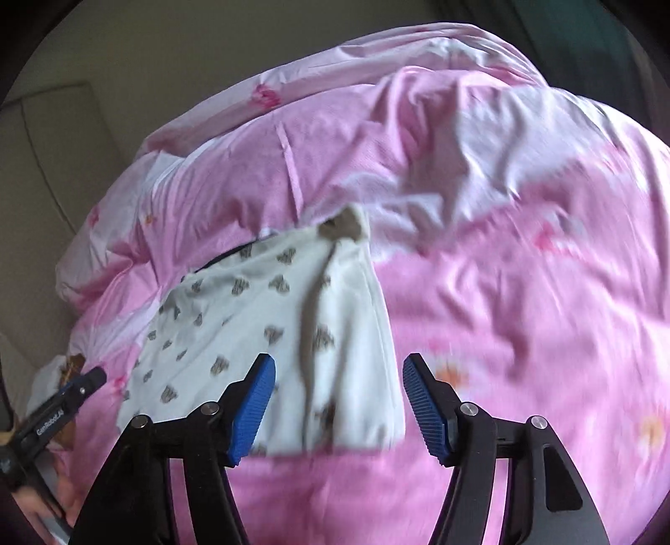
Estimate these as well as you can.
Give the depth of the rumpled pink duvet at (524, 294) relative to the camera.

17.2 centimeters

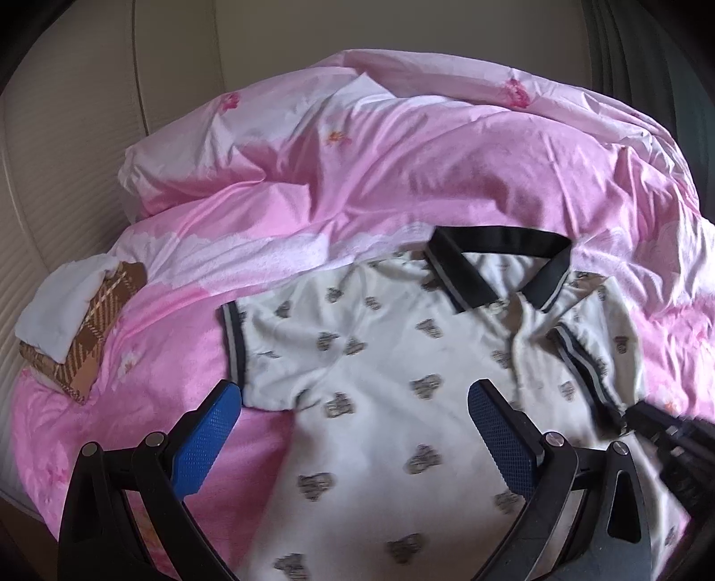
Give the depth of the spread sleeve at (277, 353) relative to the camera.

22.6 centimeters

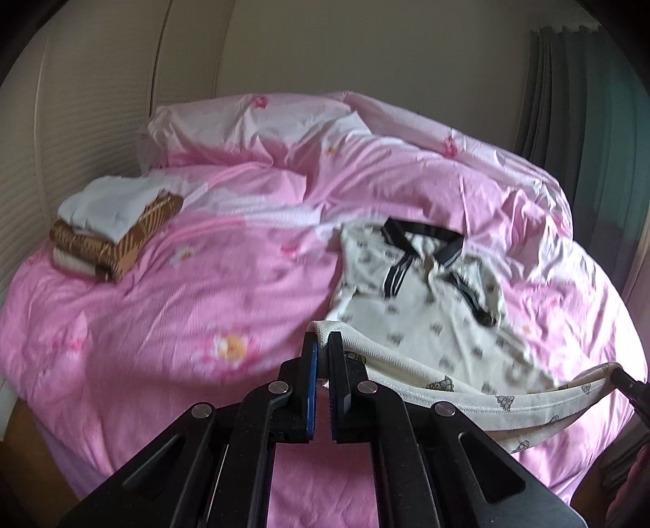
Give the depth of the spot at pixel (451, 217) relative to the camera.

50.3 centimeters

